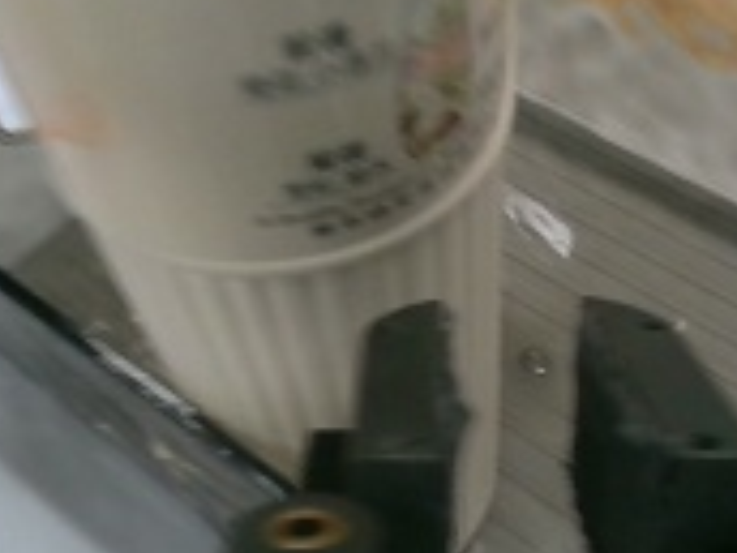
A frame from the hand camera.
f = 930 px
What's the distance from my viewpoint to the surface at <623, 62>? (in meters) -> 0.239 m
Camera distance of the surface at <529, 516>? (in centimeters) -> 19.9 cm
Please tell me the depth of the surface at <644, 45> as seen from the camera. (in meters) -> 0.231 m
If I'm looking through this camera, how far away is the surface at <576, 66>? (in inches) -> 9.9 in
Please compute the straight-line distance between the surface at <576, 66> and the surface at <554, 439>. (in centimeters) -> 10.4 cm
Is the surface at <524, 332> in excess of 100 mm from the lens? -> yes
